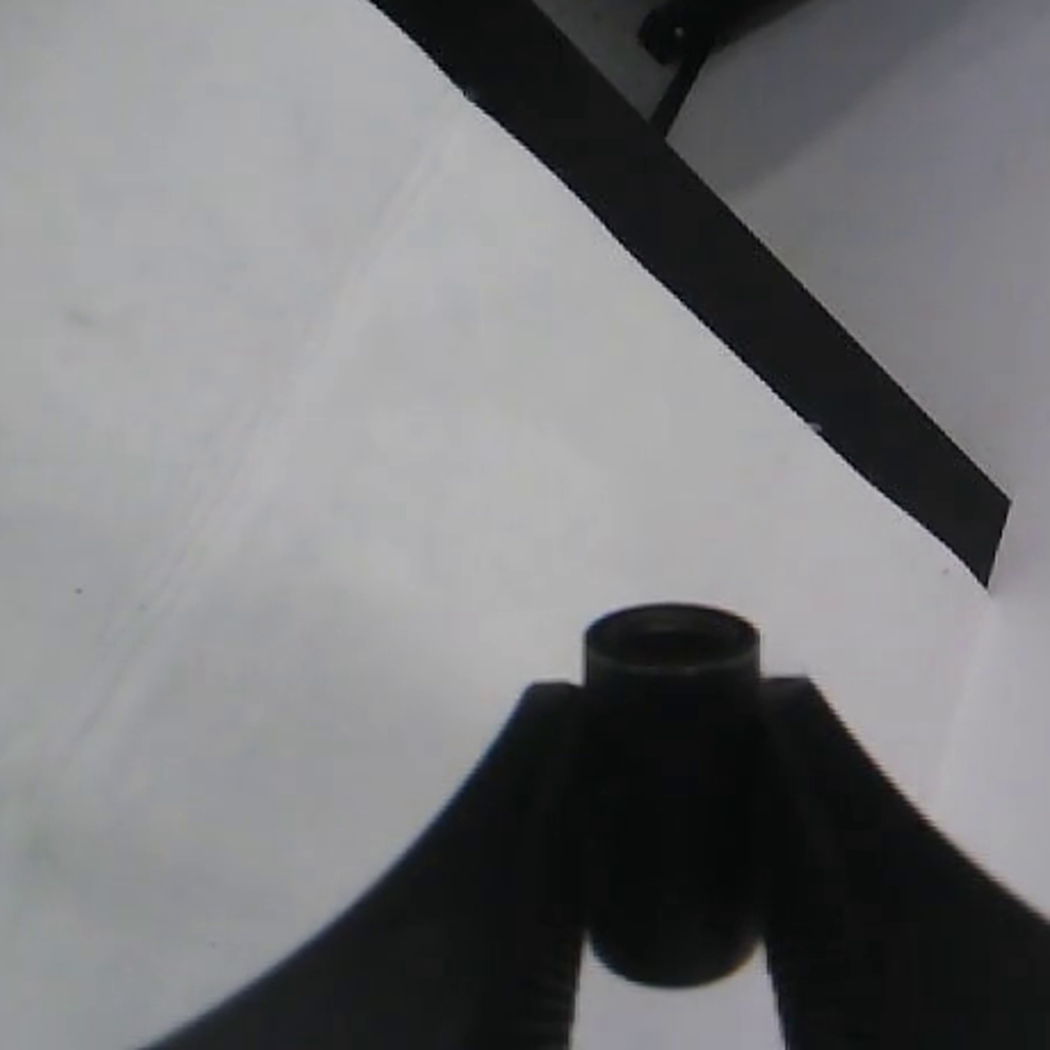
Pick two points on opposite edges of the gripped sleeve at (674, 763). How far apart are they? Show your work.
Actual span ≈ 3.8 cm
Opposite edges: (674, 606), (674, 989)
Span in pixels = 989 − 606 = 383 px
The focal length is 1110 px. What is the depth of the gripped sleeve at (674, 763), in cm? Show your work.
Distance = focal length × actual span ÷ span in pixels = 1110 × 3.8 ÷ 383 = 11.0 cm
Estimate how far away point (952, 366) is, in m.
0.766
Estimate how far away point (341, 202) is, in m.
0.400
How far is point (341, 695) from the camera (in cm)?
38.0
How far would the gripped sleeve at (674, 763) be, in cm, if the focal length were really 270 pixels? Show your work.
Distance = focal length × actual span ÷ span in pixels = 270 × 3.8 ÷ 383 = 2.7 cm
